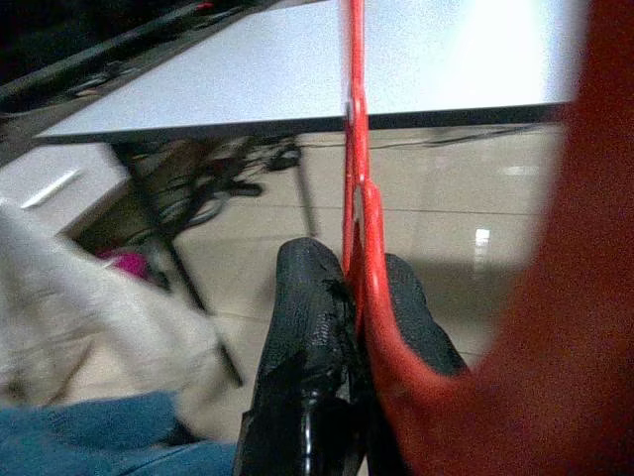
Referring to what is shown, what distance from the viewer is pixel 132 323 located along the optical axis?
1.611ft

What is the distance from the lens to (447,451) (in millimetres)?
63

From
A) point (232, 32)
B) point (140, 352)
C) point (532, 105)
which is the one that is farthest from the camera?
point (232, 32)

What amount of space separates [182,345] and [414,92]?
1.435 ft

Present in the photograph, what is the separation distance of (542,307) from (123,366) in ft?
1.95

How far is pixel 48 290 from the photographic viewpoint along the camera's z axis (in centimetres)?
40.8

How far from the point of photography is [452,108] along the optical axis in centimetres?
33.7

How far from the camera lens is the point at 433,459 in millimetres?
64

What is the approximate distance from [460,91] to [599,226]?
0.34 meters

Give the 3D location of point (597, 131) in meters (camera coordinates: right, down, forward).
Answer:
(0.039, -0.014, 0.056)

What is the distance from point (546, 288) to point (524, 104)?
0.31 metres

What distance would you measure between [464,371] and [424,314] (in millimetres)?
11

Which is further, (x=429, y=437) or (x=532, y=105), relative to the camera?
(x=532, y=105)

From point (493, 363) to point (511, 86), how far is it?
354 mm

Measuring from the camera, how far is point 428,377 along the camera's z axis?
68mm

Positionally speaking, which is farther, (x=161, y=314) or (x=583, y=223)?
(x=161, y=314)

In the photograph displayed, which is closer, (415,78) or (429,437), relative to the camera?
(429,437)

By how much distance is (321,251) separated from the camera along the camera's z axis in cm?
8.9

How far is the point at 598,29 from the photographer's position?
0.06 m

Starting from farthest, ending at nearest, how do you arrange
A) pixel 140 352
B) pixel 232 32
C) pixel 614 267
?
pixel 232 32 > pixel 140 352 > pixel 614 267

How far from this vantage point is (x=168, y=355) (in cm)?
54.1

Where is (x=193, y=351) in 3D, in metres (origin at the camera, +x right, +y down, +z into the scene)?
(-0.176, 0.168, 0.575)

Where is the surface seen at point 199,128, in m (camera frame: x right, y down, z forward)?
(-0.127, -0.114, 0.436)
